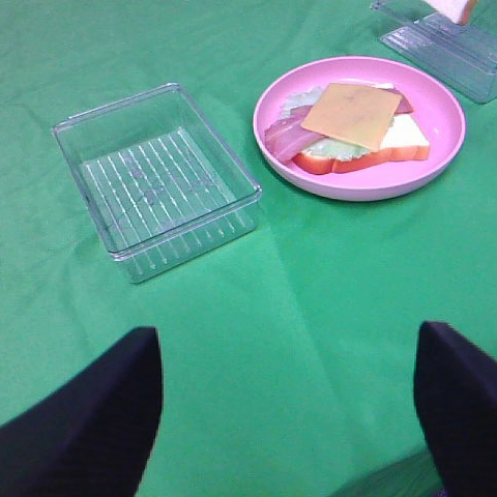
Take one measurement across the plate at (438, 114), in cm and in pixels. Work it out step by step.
Real size ≈ 20.8 cm
Opposite edges: (254, 128), (465, 128)
Size in the image = 465 - 254 = 211 px
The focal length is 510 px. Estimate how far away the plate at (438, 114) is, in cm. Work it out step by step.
Distance from the camera = focal length * real size / size in the image = 510 * 20.8 / 211 = 50.3 cm
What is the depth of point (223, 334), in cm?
39.5
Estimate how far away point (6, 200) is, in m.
0.497
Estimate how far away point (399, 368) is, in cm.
37.4
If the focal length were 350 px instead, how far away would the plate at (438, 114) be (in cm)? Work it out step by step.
Distance from the camera = focal length * real size / size in the image = 350 * 20.8 / 211 = 34.5 cm
